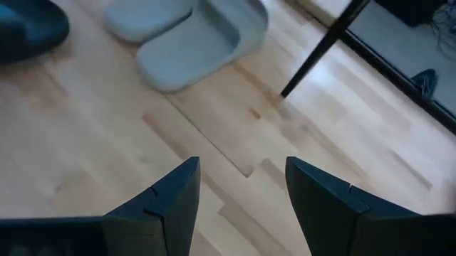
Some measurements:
(1) Should the hand be moved left or right to match up with the black shelf leg seen at (321,49)?
Solution: right
(2) How far should I advance the hand so its fingertips are level with the black shelf leg seen at (321,49)? (in cm)
Solution: around 19.9cm
(3) How far do you have to raise or lower the gripper, in its own frame, to point straight at the black shelf leg seen at (321,49)? (in cm)
Solution: up by 4.8cm
